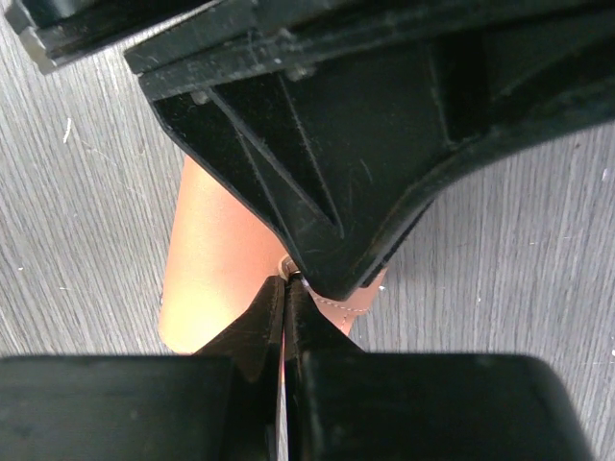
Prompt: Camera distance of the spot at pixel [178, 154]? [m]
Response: 0.155

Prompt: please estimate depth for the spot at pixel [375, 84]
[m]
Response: 0.061

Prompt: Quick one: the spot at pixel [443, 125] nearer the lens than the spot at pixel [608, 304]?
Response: Yes.

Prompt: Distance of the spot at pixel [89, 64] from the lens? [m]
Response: 0.142

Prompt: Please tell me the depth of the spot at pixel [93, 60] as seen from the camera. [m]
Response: 0.142

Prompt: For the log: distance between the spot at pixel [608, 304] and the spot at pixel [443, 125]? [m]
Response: 0.168

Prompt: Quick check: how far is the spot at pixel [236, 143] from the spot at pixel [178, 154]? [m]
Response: 0.064

